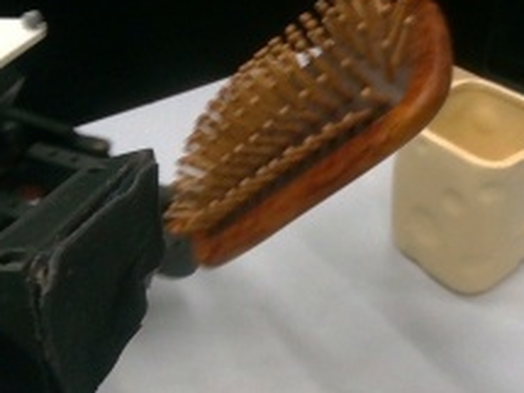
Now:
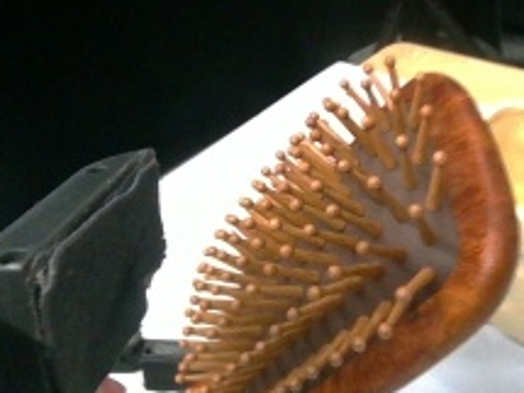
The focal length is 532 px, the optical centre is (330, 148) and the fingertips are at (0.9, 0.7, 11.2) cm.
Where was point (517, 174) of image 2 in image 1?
[466, 140]
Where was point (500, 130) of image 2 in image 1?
[459, 103]
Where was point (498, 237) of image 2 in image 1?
[435, 79]
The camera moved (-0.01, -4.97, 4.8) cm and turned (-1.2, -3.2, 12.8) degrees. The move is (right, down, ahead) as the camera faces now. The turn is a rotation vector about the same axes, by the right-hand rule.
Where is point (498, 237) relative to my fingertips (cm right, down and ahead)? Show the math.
Match in image 1: (435, 79)
Lens distortion: small
With the camera's turn undone = (435, 79) rotated by (1.2, 3.2, -12.8) degrees = (447, 42)
Shift in y = 42 - 237 = -195 px
Pixels from centre = 42 - 148 = -106 px
Depth = (focal length × move down - pixels from centre × move ahead) / shift = (532 × (-4.97) - (-106) × 4.8) / (-195) = (-2644.04 - (-508.8)) / (-195) = -2135.24 / (-195) = 10.9 cm
Right of the camera = (x - centre x) × depth / focal length = (498 - 330) × 10.9 / 532 = 3.4 cm
Down from the camera = (y - centre y) × depth / focal length = (237 - 148) × 10.9 / 532 = 1.8 cm
Offset = (right, down, depth) - fingertips = (3.4, 1.8, 10.9) - (0.9, 0.7, 11.2) = (2.5, 1.1, -0.3) cm
Would the fingertips close on that exact spot? maybe
